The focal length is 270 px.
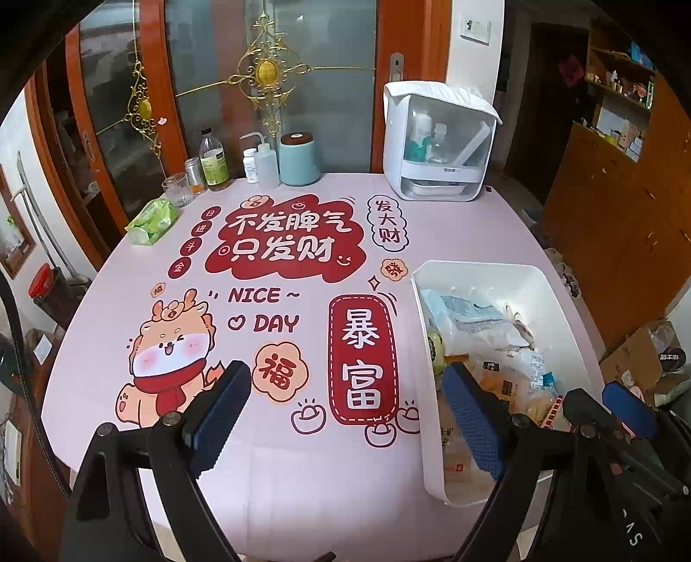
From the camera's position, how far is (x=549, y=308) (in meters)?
0.33

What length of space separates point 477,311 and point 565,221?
1.97 meters

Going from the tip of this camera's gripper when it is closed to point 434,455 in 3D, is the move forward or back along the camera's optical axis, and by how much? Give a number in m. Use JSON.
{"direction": "forward", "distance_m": 0.089}

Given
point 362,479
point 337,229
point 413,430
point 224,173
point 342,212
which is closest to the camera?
point 362,479

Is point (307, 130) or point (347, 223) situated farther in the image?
point (307, 130)

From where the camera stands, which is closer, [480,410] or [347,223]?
[480,410]

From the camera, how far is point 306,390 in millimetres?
335

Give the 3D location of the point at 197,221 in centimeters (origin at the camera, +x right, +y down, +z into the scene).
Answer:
(-37.6, -18.5, 59.5)

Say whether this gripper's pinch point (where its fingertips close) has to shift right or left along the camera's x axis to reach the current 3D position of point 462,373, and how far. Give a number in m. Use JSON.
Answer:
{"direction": "right", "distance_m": 0.049}

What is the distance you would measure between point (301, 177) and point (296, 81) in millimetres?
293

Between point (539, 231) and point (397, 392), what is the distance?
6.991 feet

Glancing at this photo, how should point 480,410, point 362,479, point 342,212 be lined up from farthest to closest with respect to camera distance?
point 342,212, point 362,479, point 480,410

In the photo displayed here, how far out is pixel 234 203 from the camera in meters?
0.64

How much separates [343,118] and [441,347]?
0.68 meters

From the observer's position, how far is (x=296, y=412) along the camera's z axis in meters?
0.32

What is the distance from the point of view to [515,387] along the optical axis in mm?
247

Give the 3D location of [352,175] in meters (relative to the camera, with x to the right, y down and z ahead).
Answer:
(0.027, -0.346, 0.731)

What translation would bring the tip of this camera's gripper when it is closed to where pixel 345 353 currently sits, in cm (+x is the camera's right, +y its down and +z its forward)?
(0.3, 5.1, 24.1)

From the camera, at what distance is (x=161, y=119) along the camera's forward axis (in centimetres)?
55.4

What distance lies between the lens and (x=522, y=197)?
7.368 feet

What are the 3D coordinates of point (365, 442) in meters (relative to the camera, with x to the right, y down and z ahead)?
(0.027, 0.183, 0.290)

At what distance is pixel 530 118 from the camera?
1.95m

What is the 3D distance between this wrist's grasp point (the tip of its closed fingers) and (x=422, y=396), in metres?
0.21

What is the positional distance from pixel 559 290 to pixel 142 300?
0.89 metres

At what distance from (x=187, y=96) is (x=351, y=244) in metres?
0.70

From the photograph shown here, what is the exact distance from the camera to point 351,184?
692mm

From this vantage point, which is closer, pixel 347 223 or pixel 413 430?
pixel 413 430
